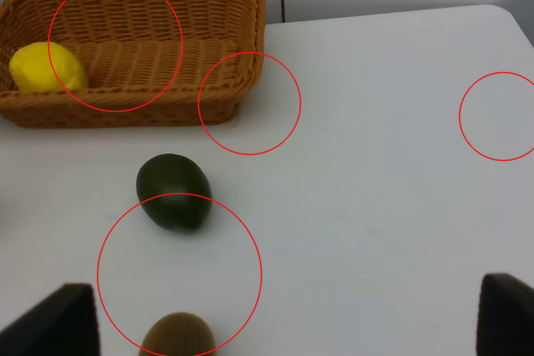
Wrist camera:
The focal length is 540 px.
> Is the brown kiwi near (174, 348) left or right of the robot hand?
left
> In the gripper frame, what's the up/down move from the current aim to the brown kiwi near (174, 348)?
16.6 centimetres down
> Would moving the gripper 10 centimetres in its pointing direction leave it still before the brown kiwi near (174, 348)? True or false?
true
